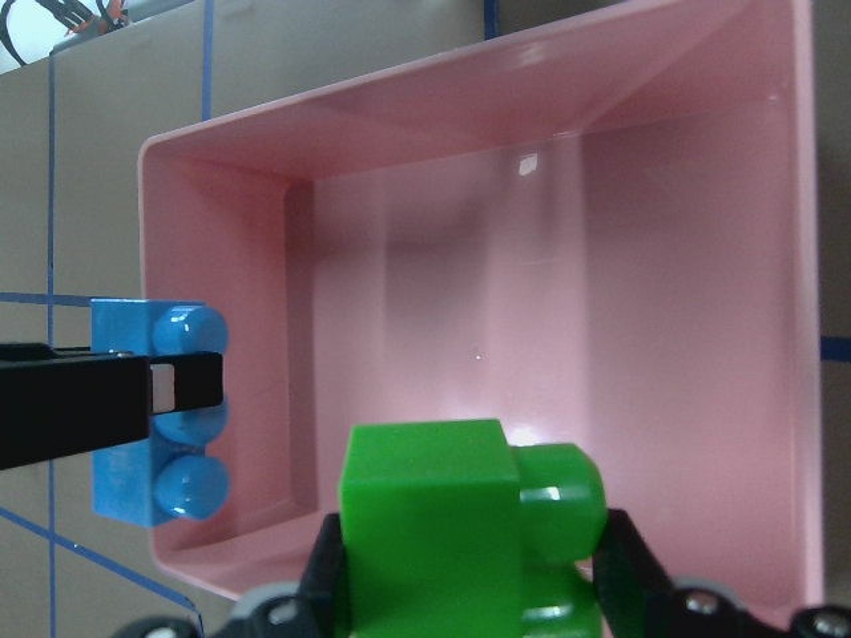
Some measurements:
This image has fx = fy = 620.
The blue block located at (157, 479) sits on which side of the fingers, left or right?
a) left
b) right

a

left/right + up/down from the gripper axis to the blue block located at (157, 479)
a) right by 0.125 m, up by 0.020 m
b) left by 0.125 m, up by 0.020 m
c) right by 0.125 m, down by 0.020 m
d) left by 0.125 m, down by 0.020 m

d

